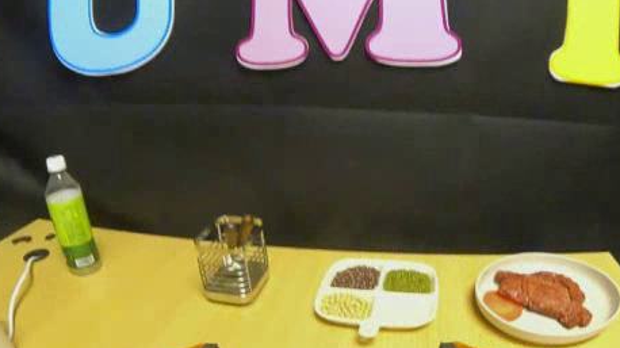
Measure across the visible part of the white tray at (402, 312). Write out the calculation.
True size ≈ 15.9 cm
Edges: (318, 294), (438, 304)
Size in pixels = √((438 - 318)² + (304 - 294)²) = 120 px
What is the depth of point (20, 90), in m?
0.775
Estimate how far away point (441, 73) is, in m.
0.675
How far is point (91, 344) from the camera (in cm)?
45.8
